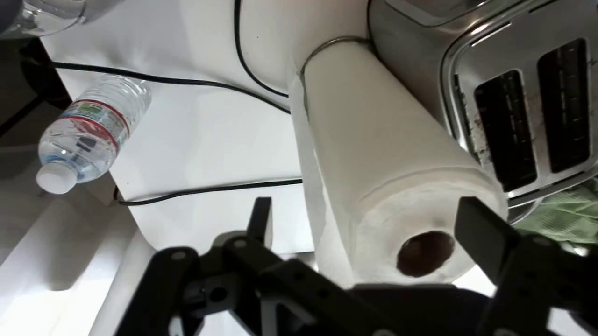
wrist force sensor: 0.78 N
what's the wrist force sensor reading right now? 0.78 N
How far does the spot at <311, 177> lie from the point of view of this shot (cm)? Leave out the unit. 31.1
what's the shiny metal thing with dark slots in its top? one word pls Toaster
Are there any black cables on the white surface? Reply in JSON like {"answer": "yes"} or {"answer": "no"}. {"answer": "yes"}
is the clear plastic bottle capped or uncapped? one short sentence The bottle is capped.
